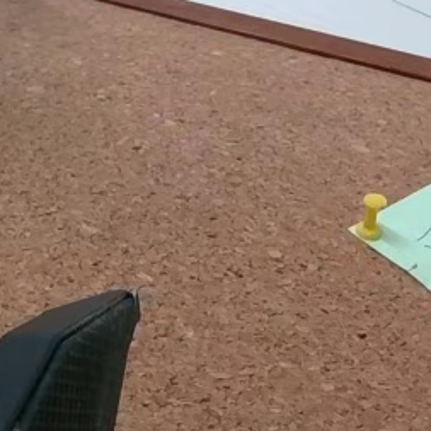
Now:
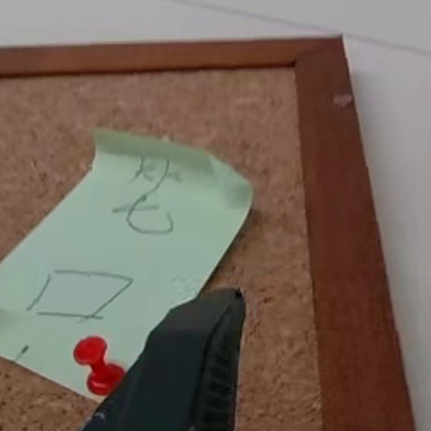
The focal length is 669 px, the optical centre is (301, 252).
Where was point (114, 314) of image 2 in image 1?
out of view
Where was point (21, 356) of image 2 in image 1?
[412, 270]
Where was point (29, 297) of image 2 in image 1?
[417, 233]
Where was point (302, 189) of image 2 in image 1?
out of view
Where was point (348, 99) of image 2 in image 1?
out of view
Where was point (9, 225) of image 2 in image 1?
[401, 179]
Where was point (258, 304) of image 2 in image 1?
out of view
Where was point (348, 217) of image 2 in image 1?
out of view
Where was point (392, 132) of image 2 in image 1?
out of view
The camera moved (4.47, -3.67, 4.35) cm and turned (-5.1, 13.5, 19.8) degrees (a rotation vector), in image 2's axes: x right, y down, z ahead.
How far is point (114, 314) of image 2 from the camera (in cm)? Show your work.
Match in image 1: out of view, so can't triangulate
Depth ≈ 15.1 cm
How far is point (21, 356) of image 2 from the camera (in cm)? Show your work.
Match in image 1: (412, 270)
Lens distortion: small
With the camera's turn undone = (412, 270) rotated by (5.1, -13.5, -19.8) degrees = (246, 200)
Shift in x = 246 − 21 = 225 px
Pixels from centre = 246 − 301 = -55 px
Depth = (focal length × move right − pixels from centre × move ahead) / shift = (669 × 4.47 − (-55) × 4.35) / 225 = (2990.43 − (-239.25)) / 225 = 3229.68 / 225 = 14.4 cm
